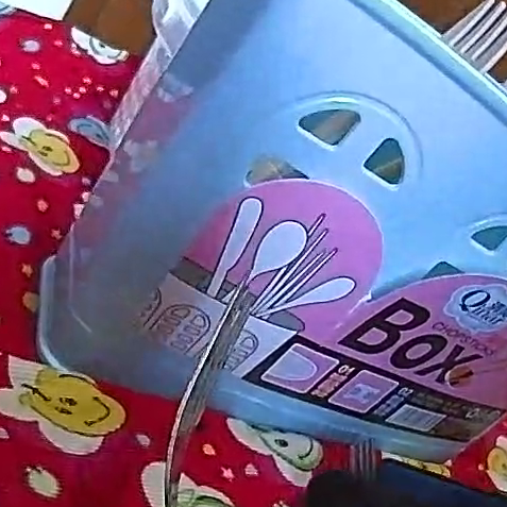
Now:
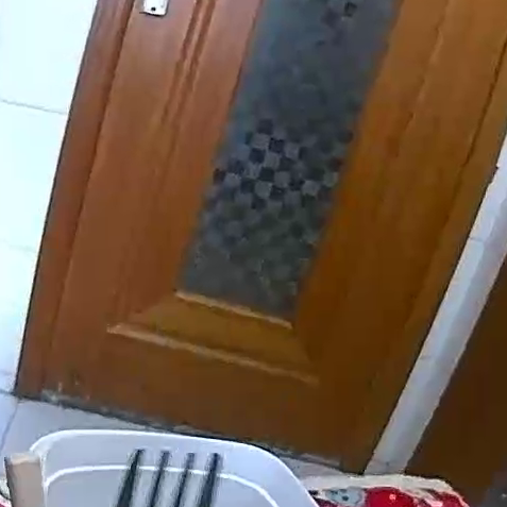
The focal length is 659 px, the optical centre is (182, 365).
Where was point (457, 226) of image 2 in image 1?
hidden
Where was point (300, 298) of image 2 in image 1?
hidden
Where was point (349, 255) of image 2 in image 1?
hidden
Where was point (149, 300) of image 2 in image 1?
hidden
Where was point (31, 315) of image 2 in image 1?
hidden
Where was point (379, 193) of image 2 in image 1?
hidden
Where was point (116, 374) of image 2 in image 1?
hidden
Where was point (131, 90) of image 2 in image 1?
out of view
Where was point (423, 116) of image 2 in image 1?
out of view
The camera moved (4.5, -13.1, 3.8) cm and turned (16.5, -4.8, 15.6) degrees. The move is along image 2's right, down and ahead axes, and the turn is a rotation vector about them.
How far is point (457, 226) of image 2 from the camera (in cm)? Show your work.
Same point in image 1: hidden, so can't triangulate
Estimated depth: about 130.9 cm
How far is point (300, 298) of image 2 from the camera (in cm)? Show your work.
Same point in image 1: hidden, so can't triangulate
Estimated depth: about 139.9 cm
